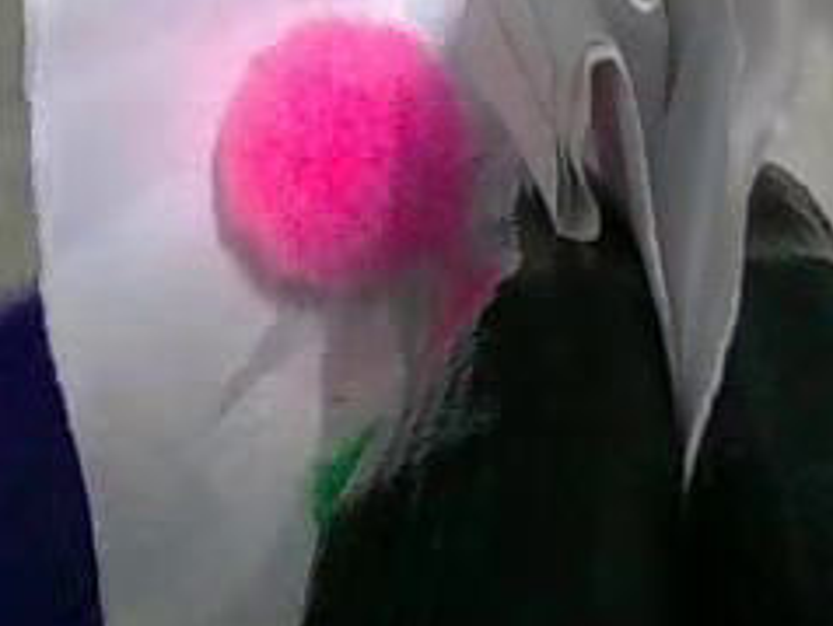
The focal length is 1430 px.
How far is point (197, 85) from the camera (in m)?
0.112
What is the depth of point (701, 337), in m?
0.068
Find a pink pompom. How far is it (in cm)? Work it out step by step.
Pixel: (341, 159)
Opposite edges: (344, 22), (344, 285)
Size in pixels = 285 - 22 = 263 px
Actual size ≈ 2.0 cm
Depth = focal length * actual size / size in pixels = 1430 * 2.0 / 263 = 10.9 cm
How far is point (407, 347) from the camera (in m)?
0.103
